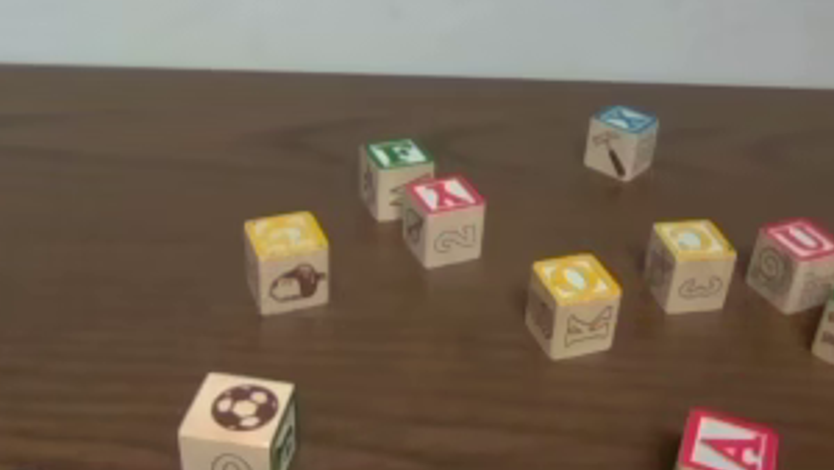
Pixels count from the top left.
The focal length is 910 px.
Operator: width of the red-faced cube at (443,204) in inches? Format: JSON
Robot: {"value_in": 1.4}
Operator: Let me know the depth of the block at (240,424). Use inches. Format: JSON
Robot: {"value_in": 11.4}
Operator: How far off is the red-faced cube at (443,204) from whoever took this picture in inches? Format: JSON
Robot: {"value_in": 16.4}
